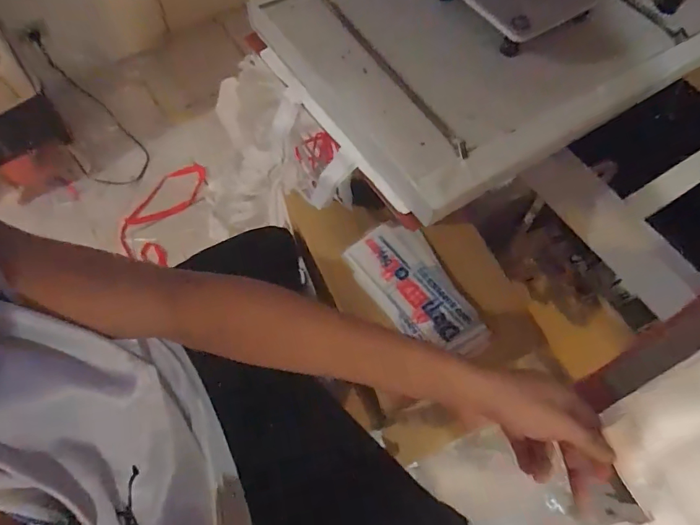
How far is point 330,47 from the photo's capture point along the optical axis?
572 mm

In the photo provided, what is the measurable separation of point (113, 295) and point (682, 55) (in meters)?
0.736

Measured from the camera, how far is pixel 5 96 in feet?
3.598

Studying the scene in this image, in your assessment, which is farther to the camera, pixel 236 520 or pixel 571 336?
pixel 571 336

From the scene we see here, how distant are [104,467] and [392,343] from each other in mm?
244

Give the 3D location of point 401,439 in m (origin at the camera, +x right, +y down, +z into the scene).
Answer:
(0.115, 0.406, 1.030)

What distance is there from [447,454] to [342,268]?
0.584 meters

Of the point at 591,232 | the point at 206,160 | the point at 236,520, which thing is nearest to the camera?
the point at 236,520

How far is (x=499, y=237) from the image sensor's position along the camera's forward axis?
117.4cm

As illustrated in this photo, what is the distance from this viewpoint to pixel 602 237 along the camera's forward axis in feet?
2.356

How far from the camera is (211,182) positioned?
1484 millimetres

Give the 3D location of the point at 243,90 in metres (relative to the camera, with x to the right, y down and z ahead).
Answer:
(-0.329, -0.527, 1.333)

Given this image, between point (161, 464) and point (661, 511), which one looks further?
point (661, 511)

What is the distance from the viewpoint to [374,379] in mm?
413

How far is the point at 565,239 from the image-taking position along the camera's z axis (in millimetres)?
1108

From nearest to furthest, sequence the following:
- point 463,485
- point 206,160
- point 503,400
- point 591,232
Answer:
point 503,400 < point 591,232 < point 463,485 < point 206,160

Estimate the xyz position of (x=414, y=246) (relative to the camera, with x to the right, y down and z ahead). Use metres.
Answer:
(0.116, -0.029, 0.824)

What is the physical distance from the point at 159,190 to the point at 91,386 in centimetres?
130.7

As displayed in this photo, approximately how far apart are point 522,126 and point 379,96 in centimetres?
17.7

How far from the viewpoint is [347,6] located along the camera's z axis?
0.655 metres

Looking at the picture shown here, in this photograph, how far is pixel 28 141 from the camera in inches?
52.13

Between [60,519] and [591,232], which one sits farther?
[591,232]

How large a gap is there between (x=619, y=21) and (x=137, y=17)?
148.4cm
